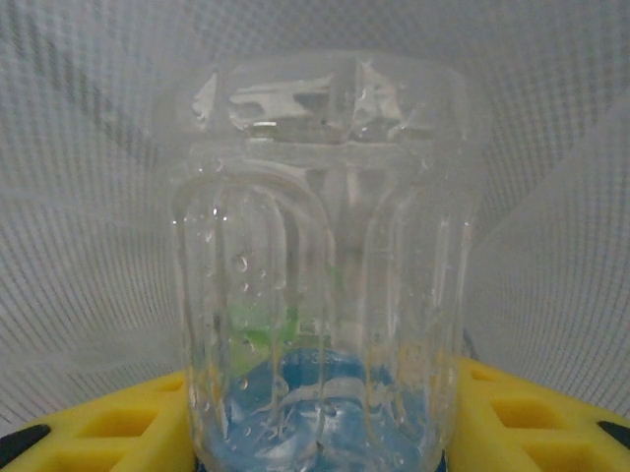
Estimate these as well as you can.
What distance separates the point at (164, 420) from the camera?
approximately 6.6 centimetres
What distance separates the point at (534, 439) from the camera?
approximately 5.8 centimetres
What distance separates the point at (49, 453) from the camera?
approximately 5.7 centimetres
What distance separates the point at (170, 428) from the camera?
approximately 6.5 centimetres
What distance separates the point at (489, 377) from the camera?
approximately 8.0 centimetres
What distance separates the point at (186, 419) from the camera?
approximately 7.1 centimetres
